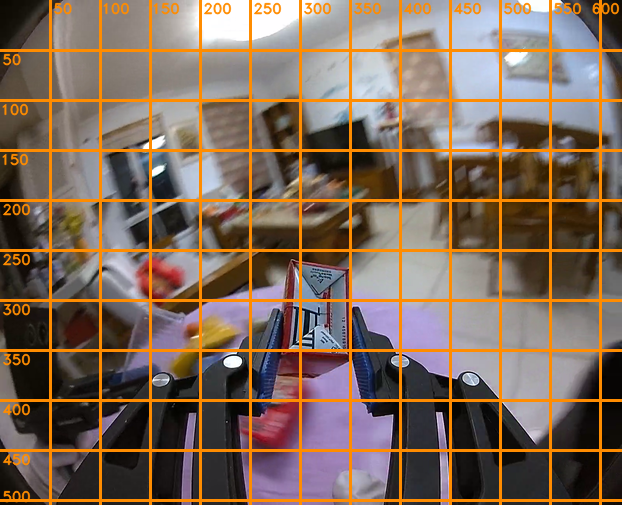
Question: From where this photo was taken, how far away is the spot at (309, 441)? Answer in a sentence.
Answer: Measured from the camera, the spot at (309, 441) is 0.21 m away.

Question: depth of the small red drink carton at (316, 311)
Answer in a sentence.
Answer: Seen from the camera, the small red drink carton at (316, 311) lies at a depth of 0.11 m.

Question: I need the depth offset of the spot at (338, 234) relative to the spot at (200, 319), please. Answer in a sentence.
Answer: With the spot at (200, 319) set to zero depth, the spot at (338, 234) sits at 1.68 m.

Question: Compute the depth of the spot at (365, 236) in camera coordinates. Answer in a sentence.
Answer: In camera coordinates, the spot at (365, 236) has a depth of 2.32 m.

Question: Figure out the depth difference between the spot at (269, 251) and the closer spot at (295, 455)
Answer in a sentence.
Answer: Depth-wise, the spot at (269, 251) exceeds the spot at (295, 455) by 2.43 m.

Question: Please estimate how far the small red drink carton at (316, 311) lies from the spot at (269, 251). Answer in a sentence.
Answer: The Euclidean distance from the small red drink carton at (316, 311) to the spot at (269, 251) measures 2.59 m.

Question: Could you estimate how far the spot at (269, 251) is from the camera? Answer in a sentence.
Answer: The camera is separated from the spot at (269, 251) by 2.65 m.

